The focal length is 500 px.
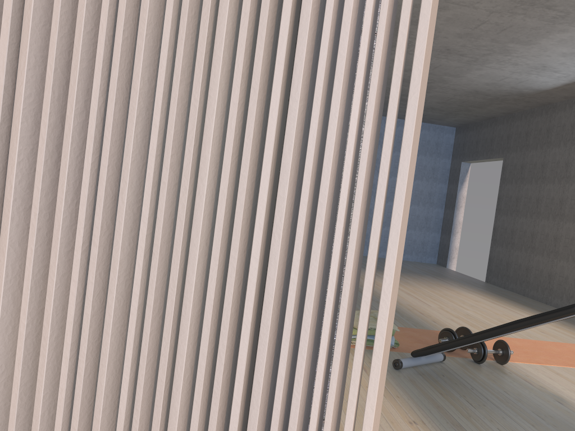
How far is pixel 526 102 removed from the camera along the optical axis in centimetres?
720

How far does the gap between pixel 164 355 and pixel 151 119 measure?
1.13ft

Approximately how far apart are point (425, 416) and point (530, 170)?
19.3ft

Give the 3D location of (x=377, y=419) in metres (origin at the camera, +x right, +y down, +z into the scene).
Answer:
(0.14, 0.33, 0.79)

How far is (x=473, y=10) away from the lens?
423cm

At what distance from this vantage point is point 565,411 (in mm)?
2812

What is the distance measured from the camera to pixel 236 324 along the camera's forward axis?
754mm

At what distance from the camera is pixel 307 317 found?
746mm

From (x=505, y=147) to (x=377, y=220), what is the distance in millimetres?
8174

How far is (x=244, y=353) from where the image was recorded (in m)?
0.73

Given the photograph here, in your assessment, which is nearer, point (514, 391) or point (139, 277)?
point (139, 277)

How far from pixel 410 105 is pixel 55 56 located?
0.51 meters

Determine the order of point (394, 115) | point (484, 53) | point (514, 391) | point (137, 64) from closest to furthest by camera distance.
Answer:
1. point (137, 64)
2. point (394, 115)
3. point (514, 391)
4. point (484, 53)

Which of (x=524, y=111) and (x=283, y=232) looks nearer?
(x=283, y=232)

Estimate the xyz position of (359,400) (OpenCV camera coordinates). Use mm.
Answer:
(375, 963, 2591)

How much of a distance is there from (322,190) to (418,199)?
955 cm

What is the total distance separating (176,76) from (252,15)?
142mm

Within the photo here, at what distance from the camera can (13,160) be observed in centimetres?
68

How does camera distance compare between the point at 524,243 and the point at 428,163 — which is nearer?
the point at 524,243

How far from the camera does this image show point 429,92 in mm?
7345

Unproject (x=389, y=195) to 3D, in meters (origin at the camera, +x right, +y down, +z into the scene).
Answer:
(2.02, -0.39, 9.86)

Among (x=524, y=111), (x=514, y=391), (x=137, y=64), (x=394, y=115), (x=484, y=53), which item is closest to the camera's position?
(x=137, y=64)

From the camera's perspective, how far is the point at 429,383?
2.98m
